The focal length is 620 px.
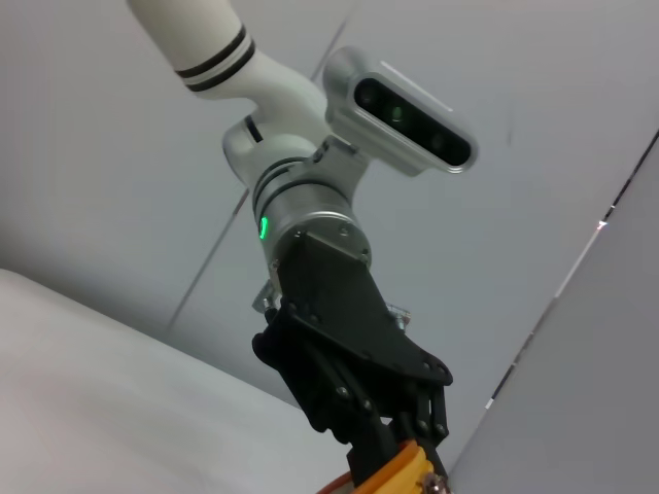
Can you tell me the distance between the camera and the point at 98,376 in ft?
1.92

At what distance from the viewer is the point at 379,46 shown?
2.475ft

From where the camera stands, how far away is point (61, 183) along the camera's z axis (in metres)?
0.73

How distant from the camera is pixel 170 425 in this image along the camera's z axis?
575 millimetres

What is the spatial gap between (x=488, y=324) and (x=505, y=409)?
0.12 m

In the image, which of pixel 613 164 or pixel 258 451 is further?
pixel 613 164

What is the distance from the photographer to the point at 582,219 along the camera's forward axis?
2.760ft

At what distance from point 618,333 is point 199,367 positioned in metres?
0.49

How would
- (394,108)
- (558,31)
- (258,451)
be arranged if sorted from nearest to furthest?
(394,108) < (258,451) < (558,31)

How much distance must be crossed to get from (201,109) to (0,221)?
0.27 metres

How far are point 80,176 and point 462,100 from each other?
469 millimetres

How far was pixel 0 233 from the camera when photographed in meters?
0.73

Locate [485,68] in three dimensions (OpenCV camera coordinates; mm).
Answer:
(185, -223, 778)

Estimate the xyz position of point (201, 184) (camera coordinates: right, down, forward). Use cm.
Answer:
(-16.3, -7.7, 75.4)

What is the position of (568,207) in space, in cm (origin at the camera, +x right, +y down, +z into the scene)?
(30.9, -5.5, 83.5)

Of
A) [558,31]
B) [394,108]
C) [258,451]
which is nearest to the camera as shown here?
[394,108]

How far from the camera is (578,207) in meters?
0.84

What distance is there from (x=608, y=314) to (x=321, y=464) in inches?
15.30

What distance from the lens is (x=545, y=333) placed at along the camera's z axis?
85.0 centimetres

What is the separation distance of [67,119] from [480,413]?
65.1 centimetres

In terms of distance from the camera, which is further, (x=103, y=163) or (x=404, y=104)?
(x=103, y=163)

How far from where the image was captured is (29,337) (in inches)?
22.95

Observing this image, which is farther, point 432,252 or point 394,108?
point 432,252
